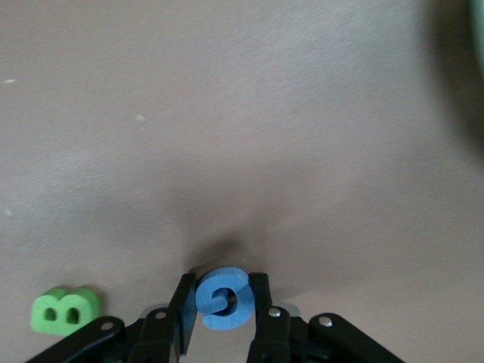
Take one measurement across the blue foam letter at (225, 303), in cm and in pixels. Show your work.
Actual span ≈ 3.2 cm
Opposite edges: (216, 269), (232, 328)
Span in the image = √((232 - 216)² + (328 - 269)²) = 61 px
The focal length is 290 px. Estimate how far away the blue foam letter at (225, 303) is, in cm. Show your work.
Depth = focal length × actual span / span in the image = 290 × 3.2 / 61 = 15.2 cm
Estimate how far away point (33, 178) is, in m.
0.149
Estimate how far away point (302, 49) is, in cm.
14.0
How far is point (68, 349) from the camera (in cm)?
9.6
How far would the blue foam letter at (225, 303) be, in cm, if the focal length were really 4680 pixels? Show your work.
Depth = focal length × actual span / span in the image = 4680 × 3.2 / 61 = 245.5 cm
